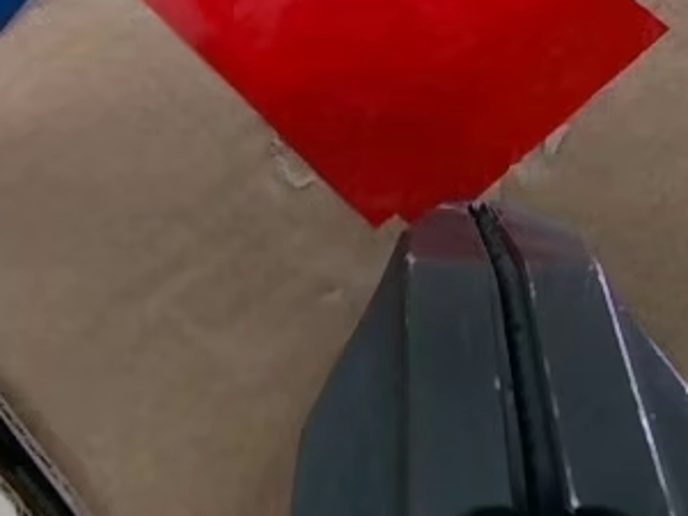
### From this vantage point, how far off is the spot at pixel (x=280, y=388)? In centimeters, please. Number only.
10

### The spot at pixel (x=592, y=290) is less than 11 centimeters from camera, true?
yes

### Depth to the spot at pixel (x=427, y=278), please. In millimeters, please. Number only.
73

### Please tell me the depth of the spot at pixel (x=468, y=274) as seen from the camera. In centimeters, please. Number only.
7

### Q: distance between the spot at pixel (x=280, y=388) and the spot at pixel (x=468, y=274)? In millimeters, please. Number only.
32

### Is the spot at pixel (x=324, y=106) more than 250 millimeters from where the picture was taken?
no

